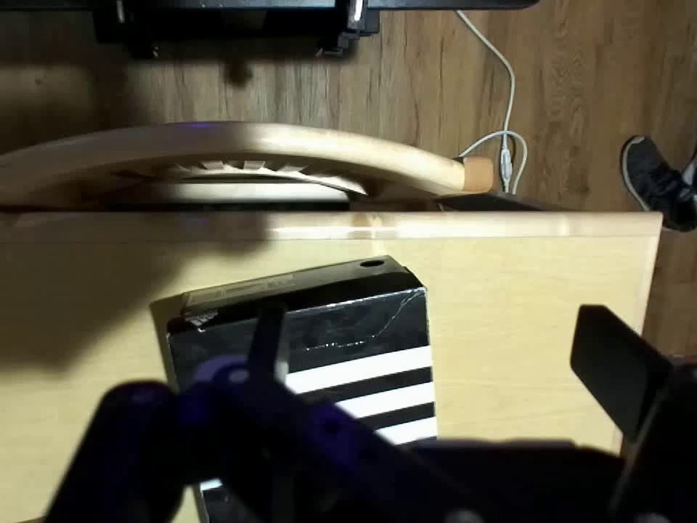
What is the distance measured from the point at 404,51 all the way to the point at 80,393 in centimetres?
103.8

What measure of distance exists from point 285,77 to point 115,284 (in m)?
0.820

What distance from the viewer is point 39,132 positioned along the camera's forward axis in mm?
1158

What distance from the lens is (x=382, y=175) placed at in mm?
475

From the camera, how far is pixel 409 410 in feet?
1.658

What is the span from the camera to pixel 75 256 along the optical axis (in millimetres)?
517

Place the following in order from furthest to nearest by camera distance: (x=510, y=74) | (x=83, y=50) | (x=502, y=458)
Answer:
(x=510, y=74) > (x=83, y=50) > (x=502, y=458)

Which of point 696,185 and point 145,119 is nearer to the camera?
point 145,119

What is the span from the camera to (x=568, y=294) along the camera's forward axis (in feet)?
2.139

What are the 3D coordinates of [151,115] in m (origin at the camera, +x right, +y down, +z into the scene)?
(-0.444, -0.330, 1.186)

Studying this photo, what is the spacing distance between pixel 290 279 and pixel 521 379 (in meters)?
0.332

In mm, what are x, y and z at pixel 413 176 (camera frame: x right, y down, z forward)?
(56, -74, 467)

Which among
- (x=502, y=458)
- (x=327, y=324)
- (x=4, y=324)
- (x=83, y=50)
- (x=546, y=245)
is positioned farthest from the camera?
(x=83, y=50)

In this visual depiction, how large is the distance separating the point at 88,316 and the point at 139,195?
140 millimetres

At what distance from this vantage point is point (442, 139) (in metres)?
1.347

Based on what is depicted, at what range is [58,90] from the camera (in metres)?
1.148

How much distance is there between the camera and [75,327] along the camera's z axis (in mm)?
537

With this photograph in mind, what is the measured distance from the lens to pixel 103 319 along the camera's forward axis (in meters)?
0.541

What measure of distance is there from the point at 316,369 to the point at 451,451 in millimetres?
381

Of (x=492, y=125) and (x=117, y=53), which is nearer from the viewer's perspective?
(x=117, y=53)

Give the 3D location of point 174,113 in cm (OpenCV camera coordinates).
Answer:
(-39.4, -33.5, 119.4)

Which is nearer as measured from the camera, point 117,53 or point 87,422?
point 87,422

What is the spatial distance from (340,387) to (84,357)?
277 mm
